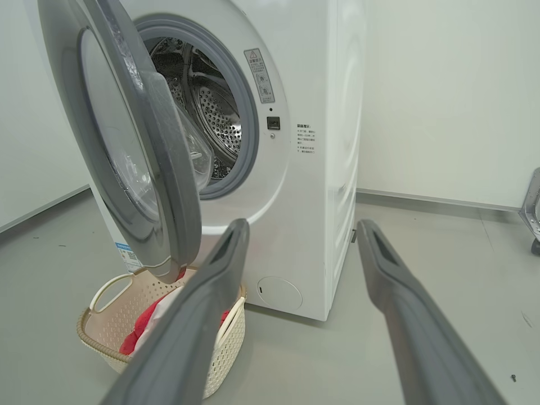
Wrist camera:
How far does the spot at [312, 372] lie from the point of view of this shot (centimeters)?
About 50.2 cm.
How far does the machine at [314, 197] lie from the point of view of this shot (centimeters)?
About 46.2 cm.
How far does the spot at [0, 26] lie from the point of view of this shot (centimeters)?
About 99.7 cm.
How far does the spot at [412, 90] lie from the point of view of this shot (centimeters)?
About 83.2 cm.
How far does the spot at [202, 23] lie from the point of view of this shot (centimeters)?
About 42.0 cm.
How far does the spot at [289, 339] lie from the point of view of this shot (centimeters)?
About 57.8 cm.
